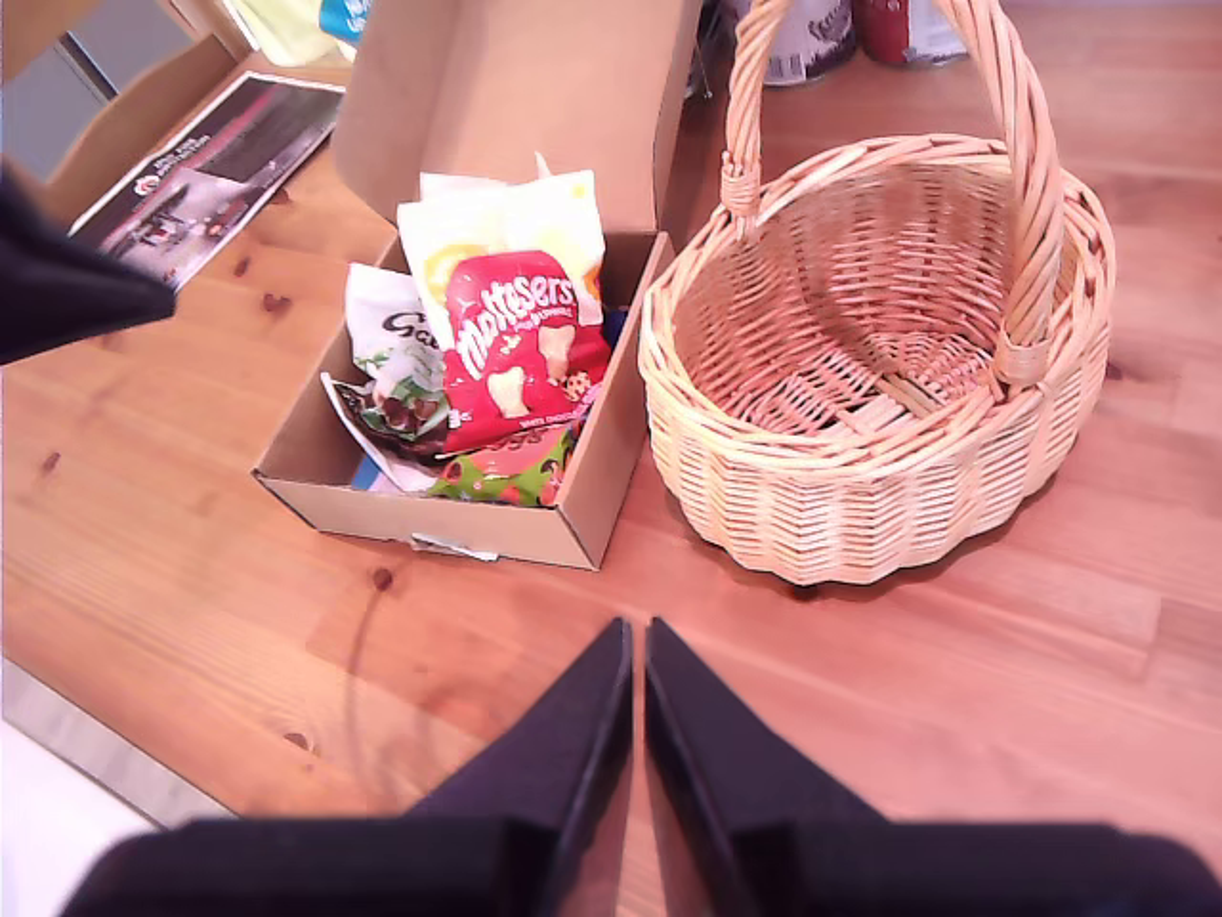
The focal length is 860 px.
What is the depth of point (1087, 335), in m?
0.345
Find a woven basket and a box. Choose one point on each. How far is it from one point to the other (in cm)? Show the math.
Woven basket: at (860, 480), depth ≈ 33.4 cm
Box: at (411, 501), depth ≈ 46.7 cm
Gap across the image ≈ 20.7 cm
Depth gap = 46.7 - 33.4 = 13.3 cm
Total distance = sqrt(gap across the image^2 + depth gap^2) = sqrt(20.7^2 + 13.3^2) = 24.6 cm
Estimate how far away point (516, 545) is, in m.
0.478
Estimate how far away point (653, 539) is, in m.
0.482
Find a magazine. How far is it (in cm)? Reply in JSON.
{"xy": [212, 155], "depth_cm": 87.6}
